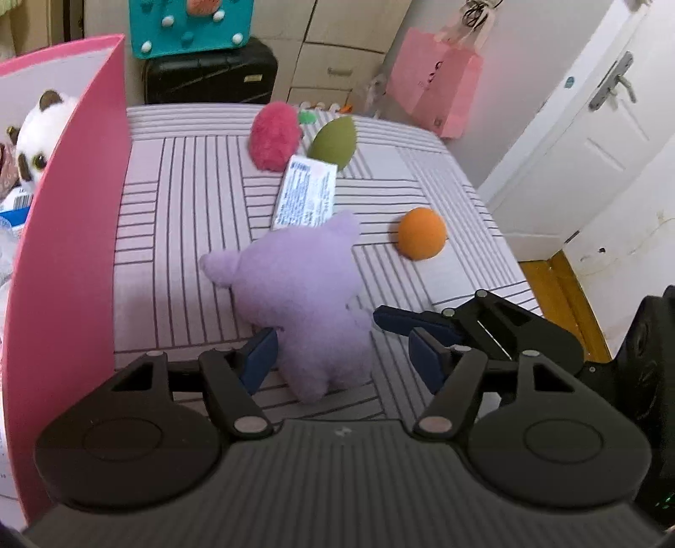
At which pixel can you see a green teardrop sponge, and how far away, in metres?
(333, 141), 0.268 metres

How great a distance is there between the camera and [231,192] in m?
0.237

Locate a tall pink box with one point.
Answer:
(63, 253)

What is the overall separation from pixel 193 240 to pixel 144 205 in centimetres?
5.3

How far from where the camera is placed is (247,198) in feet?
0.781

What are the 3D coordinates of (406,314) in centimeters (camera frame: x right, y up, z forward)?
(4.1, -3.4, 19.3)

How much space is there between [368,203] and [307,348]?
0.529ft

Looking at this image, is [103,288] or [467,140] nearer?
[103,288]

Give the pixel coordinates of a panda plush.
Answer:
(41, 127)

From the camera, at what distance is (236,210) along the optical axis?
0.750 feet

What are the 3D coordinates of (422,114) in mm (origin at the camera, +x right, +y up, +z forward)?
(238, 426, 829)

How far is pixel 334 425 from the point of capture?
0.057 m

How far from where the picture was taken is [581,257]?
4.343ft

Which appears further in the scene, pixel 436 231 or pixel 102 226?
pixel 436 231

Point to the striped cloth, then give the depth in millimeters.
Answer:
(190, 253), 197 millimeters

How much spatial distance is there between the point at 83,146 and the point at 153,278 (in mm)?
98

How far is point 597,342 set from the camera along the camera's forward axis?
1.186 meters

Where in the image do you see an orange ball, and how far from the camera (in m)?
[421,233], 0.240 m

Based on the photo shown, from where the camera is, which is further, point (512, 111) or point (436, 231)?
point (512, 111)

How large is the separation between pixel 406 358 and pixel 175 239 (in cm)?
18.1

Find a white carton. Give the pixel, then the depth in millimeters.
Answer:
(305, 193), 230 millimeters

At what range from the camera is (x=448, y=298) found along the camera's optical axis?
0.250 m

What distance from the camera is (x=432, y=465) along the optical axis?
46 mm
